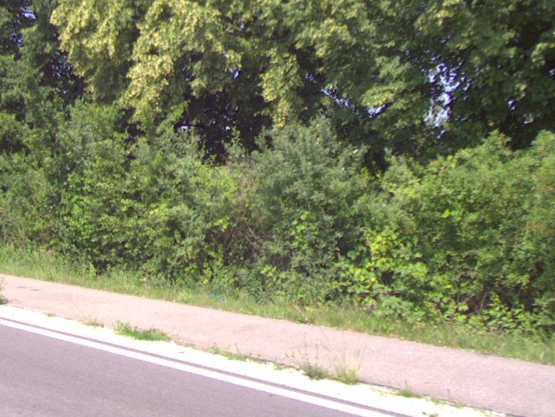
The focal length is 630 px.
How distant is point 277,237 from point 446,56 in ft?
13.1

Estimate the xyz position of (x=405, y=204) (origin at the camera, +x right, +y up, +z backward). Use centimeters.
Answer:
(180, 7, -985)

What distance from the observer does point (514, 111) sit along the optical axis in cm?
994

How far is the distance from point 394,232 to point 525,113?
2.53m

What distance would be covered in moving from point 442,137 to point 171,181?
4583mm

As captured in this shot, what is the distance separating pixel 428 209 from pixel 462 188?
613 millimetres

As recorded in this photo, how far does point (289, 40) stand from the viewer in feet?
41.7

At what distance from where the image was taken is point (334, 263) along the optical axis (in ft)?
33.0

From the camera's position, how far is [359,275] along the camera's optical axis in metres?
9.96

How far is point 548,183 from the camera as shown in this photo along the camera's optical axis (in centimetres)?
816

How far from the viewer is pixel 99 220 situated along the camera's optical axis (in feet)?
39.1

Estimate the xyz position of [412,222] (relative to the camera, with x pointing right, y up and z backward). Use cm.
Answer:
(182, -18, -945)

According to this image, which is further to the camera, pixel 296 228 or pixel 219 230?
pixel 219 230

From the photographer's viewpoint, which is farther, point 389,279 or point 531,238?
point 389,279

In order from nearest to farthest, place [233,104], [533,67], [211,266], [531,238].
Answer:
[531,238] < [533,67] < [211,266] < [233,104]

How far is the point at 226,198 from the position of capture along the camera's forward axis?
10583 mm

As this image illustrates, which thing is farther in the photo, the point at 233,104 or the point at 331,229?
the point at 233,104

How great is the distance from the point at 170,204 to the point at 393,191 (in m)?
3.79

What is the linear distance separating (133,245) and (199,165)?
2.67m

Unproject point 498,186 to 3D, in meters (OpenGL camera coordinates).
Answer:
(2.78, 0.30, -8.97)

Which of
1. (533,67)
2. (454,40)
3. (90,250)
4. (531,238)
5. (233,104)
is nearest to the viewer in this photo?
(531,238)

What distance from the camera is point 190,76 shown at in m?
12.7

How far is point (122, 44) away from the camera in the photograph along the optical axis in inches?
509
